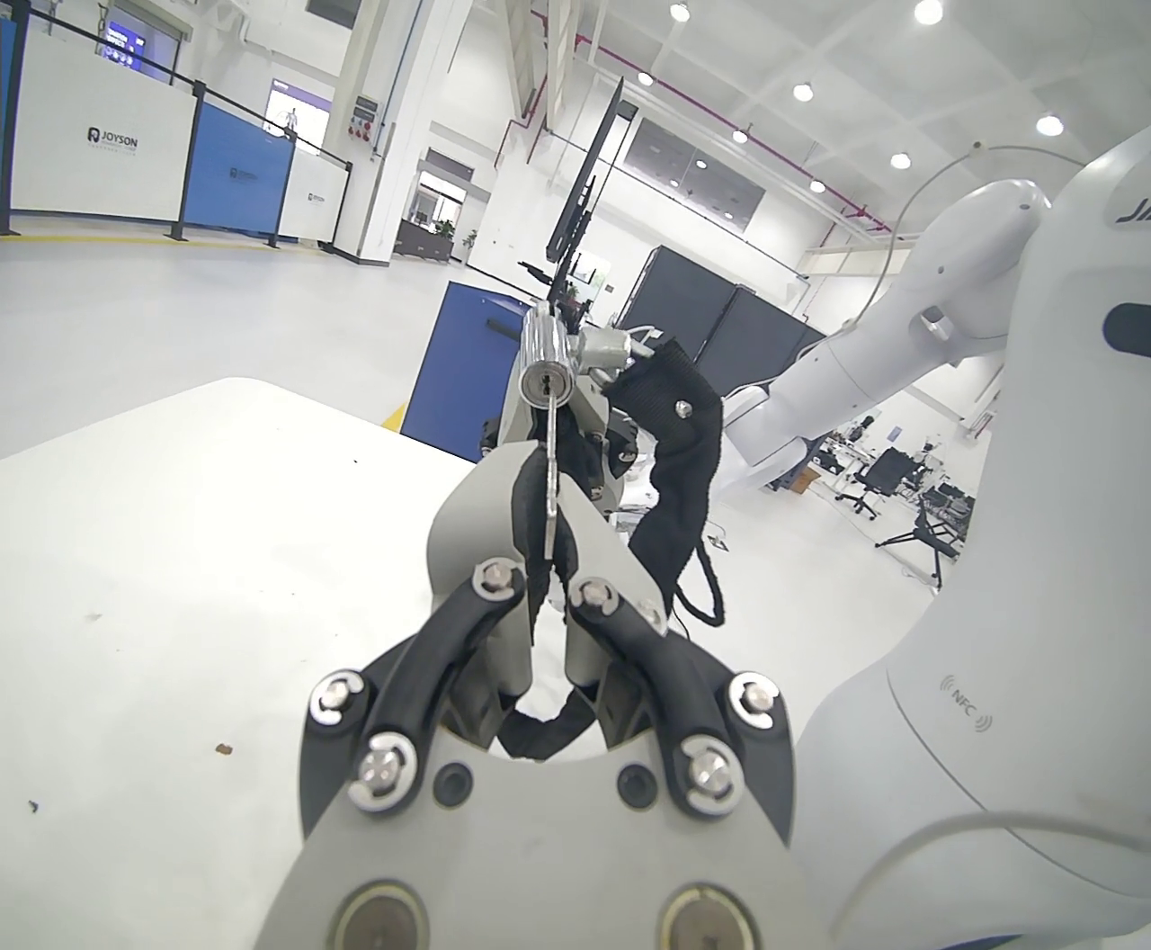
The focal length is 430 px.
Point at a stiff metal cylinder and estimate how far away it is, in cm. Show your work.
Pixel: (545, 351)
Opposite edges: (520, 354), (571, 356)
Size in pixels = √((571 − 520)² + (356 − 354)²) = 51 px
Actual size ≈ 1.8 cm
Depth = focal length × actual size / size in pixels = 430 × 1.8 / 51 = 15.2 cm
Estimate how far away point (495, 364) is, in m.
1.105
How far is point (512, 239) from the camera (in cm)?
641.4
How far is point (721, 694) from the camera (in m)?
0.074
